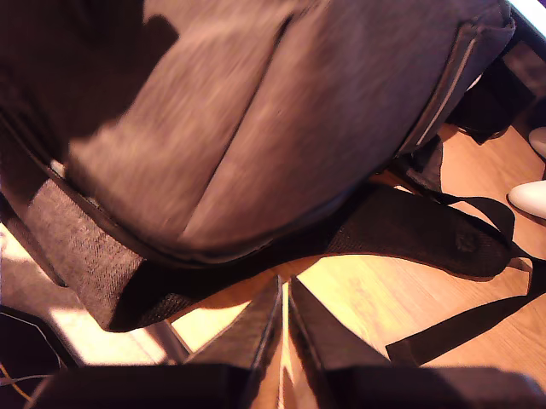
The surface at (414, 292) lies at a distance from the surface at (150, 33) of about 326mm.
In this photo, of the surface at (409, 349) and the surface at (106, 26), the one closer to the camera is the surface at (106, 26).
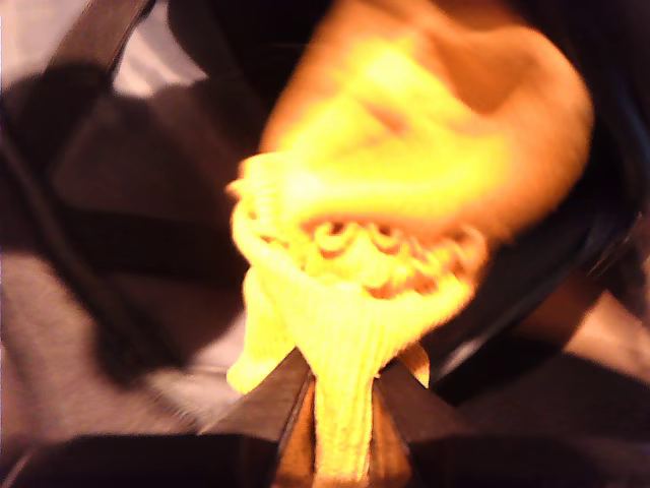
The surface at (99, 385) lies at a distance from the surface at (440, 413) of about 198mm.
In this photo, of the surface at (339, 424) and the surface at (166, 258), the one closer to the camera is the surface at (339, 424).
